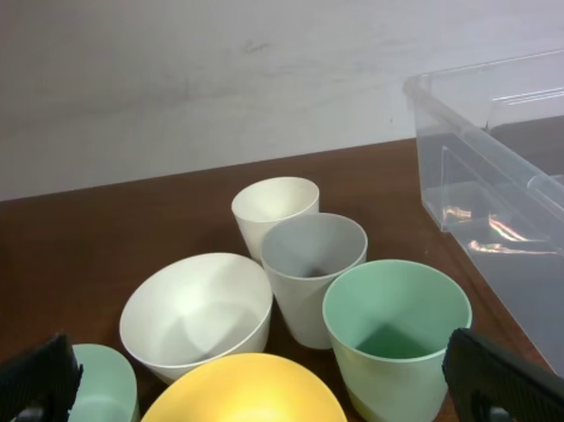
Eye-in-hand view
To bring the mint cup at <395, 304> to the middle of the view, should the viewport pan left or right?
right

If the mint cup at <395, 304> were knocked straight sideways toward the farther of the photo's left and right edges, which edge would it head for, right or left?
left

